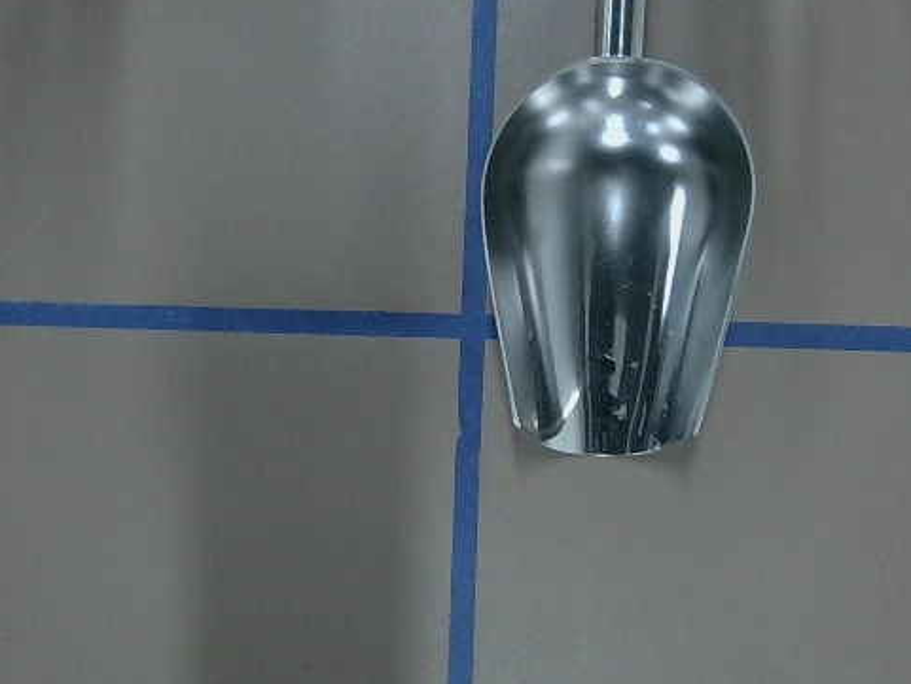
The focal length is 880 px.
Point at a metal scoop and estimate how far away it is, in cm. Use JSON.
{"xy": [618, 266], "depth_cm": 30.8}
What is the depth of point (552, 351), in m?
0.320
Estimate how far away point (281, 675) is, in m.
0.351
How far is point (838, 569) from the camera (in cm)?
34.4
